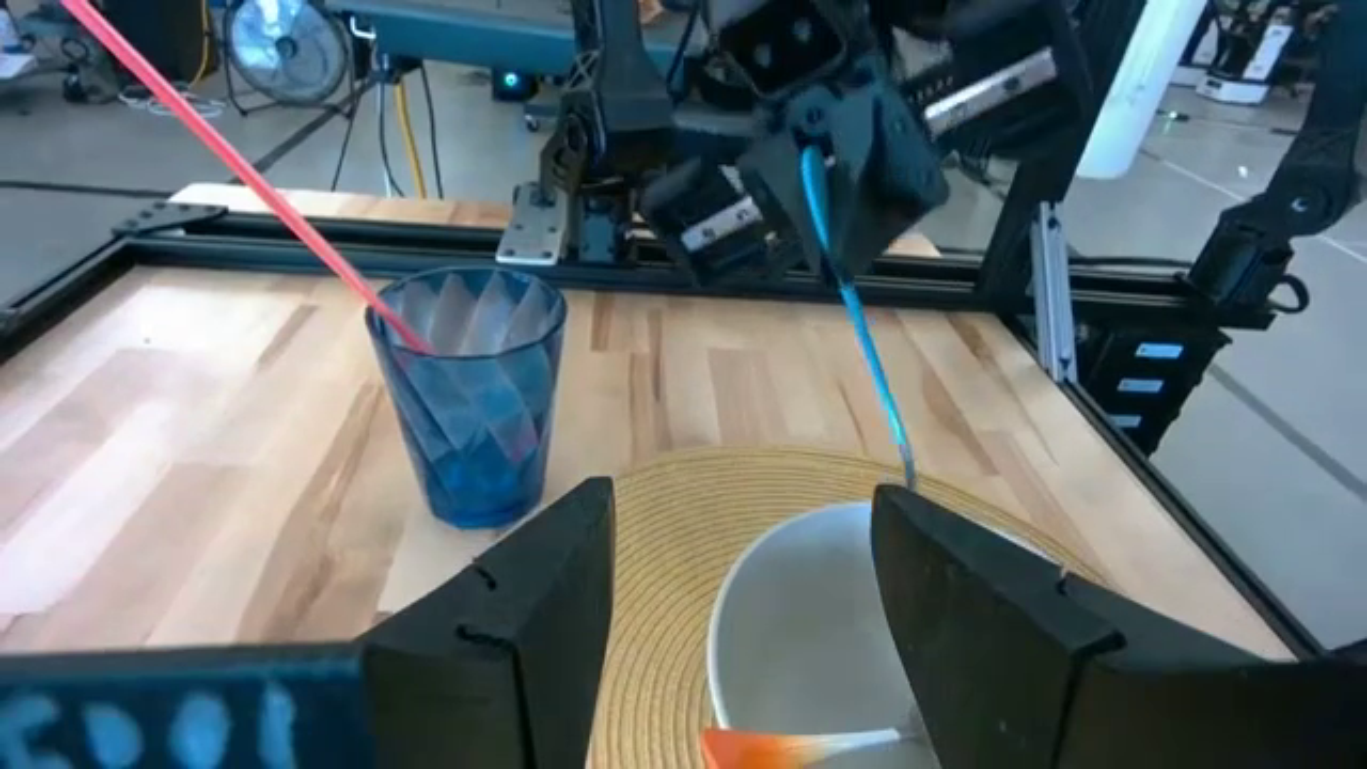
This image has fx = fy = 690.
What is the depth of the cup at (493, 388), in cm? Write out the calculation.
True span ≈ 7.8 cm
Edge pixels: (397, 418), (559, 369)
Span in pixels = √((559 − 397)² + (418 − 369)²) = 169 px
Distance from the camera = focal length × true span / span in pixels = 690 × 7.8 / 169 = 31.8 cm
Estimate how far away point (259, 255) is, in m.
0.55
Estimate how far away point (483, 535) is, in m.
0.35
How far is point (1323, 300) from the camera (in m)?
2.80
